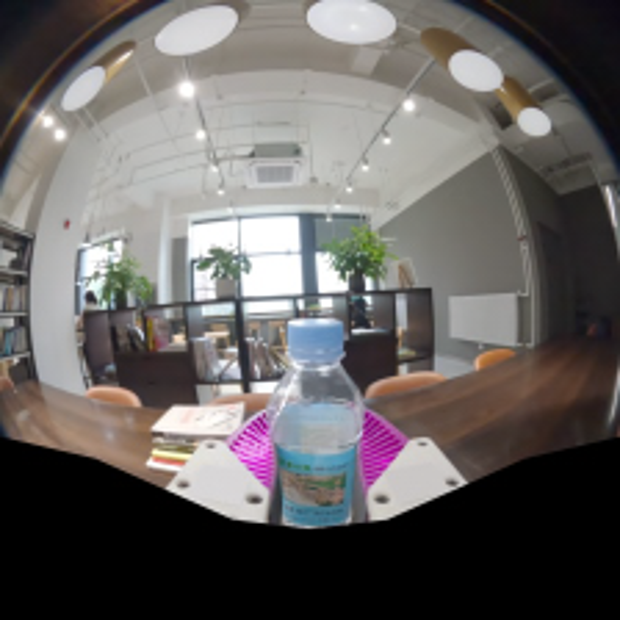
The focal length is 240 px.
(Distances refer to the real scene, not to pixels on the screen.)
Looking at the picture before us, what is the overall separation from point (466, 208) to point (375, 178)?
2631 mm

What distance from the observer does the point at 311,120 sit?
10.098 feet

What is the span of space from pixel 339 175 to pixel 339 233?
5.561ft

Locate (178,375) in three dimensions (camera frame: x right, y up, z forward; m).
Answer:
(-0.935, -0.465, 1.483)

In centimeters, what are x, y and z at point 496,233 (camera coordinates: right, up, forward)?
(262.7, 106.3, 251.9)

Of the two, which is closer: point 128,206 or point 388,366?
point 388,366

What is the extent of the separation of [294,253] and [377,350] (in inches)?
193.11

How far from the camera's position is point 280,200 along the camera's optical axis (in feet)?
18.545

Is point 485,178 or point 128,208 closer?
point 485,178

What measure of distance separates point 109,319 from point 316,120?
399.1 centimetres

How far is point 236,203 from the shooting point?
5.470 metres

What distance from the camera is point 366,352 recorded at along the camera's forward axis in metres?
1.674

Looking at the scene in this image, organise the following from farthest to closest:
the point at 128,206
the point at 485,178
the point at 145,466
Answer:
the point at 128,206 → the point at 485,178 → the point at 145,466

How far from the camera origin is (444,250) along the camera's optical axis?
378.8 centimetres

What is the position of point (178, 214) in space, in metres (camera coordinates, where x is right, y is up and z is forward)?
(-3.443, 2.462, 5.268)

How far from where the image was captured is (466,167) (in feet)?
9.252

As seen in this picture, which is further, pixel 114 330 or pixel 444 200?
pixel 444 200

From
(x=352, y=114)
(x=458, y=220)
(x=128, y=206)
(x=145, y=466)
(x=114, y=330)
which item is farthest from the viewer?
(x=128, y=206)

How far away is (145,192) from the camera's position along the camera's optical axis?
4.336 meters

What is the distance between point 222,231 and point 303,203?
7.309ft

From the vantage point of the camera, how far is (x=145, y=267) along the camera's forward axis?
4908mm

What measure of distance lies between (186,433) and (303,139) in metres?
4.671

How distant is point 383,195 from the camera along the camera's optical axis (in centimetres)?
579.5
